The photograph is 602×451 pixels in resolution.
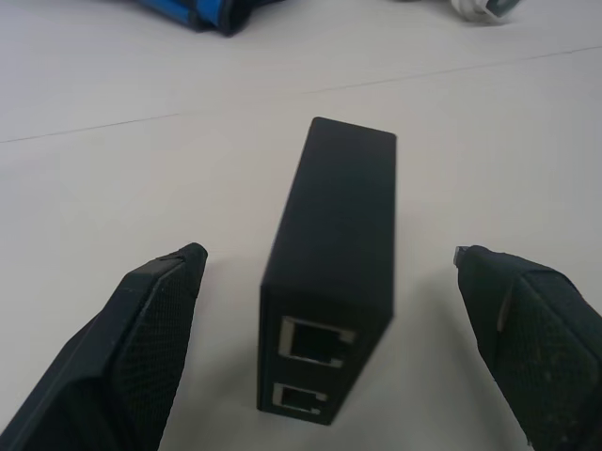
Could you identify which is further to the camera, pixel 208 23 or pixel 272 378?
pixel 208 23

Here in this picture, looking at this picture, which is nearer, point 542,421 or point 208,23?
point 542,421

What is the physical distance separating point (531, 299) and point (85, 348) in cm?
7.5

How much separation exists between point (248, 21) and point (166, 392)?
0.25 metres

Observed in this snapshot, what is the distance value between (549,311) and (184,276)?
2.82 inches

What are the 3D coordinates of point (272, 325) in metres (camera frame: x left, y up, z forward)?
(0.005, -0.017, 0.065)

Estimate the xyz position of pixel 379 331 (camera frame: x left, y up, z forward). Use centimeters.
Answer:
(-1.3, -1.7, 6.0)

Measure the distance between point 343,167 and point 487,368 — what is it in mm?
55

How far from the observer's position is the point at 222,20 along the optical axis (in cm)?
22.7

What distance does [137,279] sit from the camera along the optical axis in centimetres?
7.0

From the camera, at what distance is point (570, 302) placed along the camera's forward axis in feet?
0.20

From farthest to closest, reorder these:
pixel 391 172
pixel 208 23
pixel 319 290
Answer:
pixel 208 23, pixel 391 172, pixel 319 290

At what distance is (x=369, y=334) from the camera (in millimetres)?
62

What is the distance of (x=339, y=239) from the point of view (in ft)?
0.22

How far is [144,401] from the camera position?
0.06 metres

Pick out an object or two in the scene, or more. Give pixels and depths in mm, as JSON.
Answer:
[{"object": "small black box", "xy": [332, 273], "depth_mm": 61}]

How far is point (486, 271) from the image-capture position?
0.269 ft

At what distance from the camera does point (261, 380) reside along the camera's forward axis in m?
0.08
